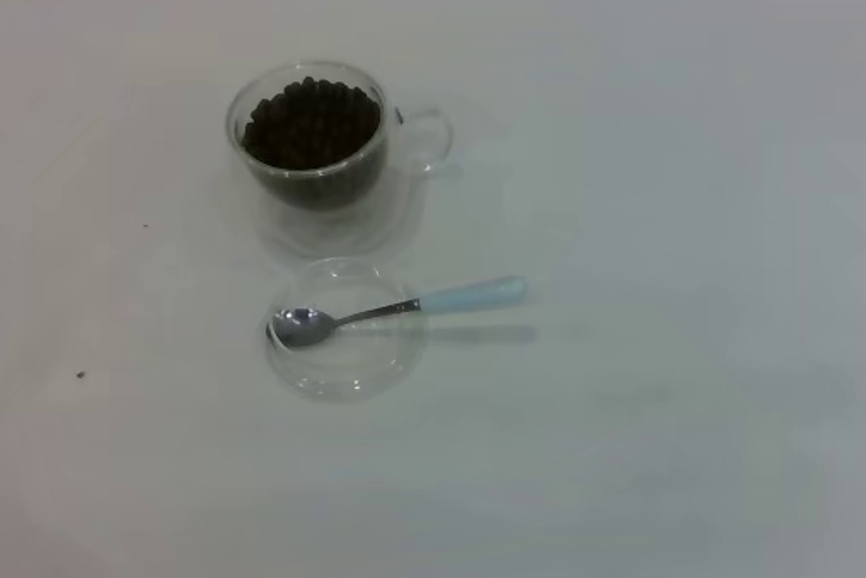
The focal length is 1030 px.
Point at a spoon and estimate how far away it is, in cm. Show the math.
Position in the image: (300, 326)
Edge pixels: (266, 332), (524, 294)
Size in pixels = √((524 - 266)² + (332 - 294)²) = 261 px
True size ≈ 14.3 cm
Depth = focal length · true size / size in pixels = 1030 · 14.3 / 261 = 56.4 cm
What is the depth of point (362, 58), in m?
0.69
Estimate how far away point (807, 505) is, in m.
0.51
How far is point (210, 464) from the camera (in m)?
0.53
